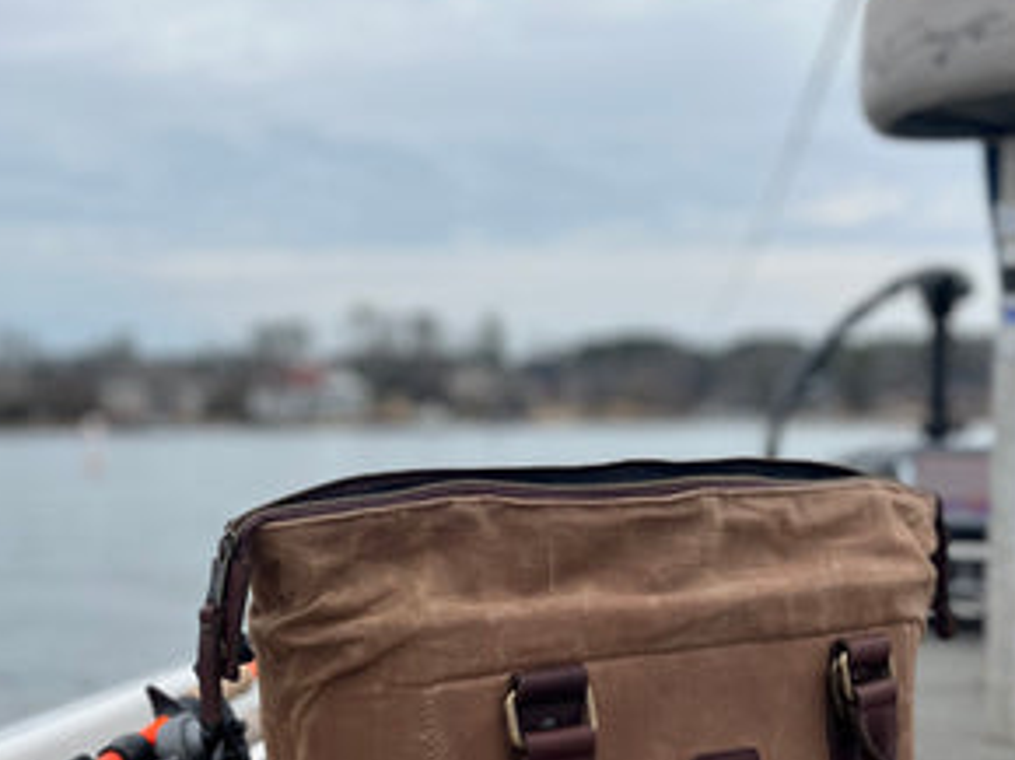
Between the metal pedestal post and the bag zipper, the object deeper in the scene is the metal pedestal post.
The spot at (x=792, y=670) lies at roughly 40.6 in from the camera.
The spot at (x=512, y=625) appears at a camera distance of 36.8 in.
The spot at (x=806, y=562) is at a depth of 41.3 in.
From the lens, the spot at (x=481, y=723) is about 36.5 in away.
